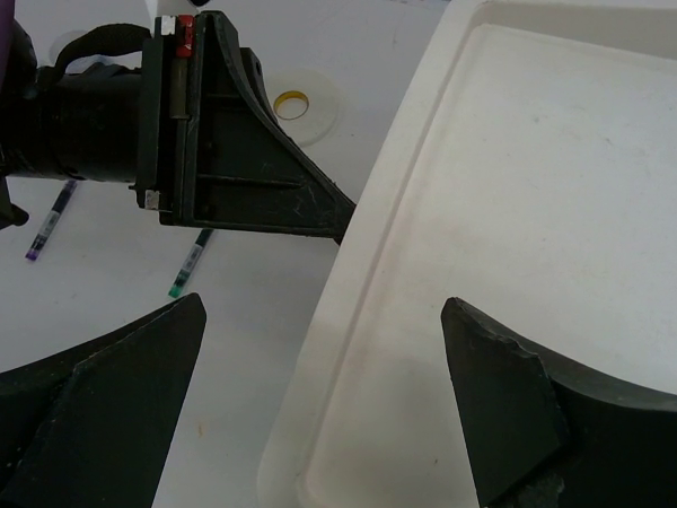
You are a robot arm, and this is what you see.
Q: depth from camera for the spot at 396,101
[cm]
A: I'd say 51.2 cm.
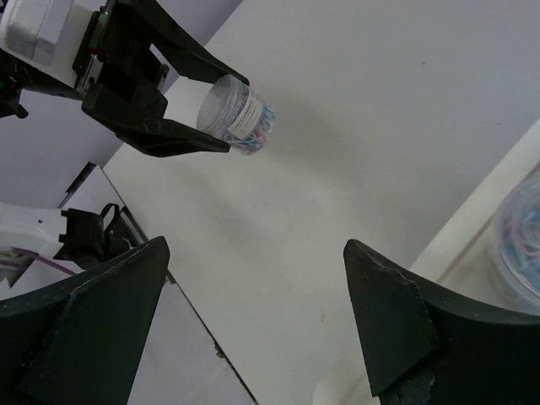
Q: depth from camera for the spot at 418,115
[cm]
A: I'd say 47.9 cm.
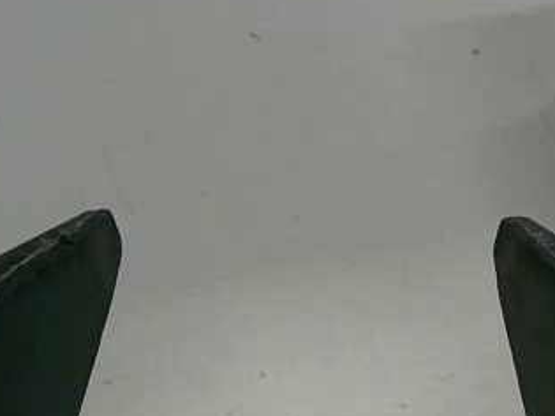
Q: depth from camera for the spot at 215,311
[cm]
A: I'd say 47.1 cm.
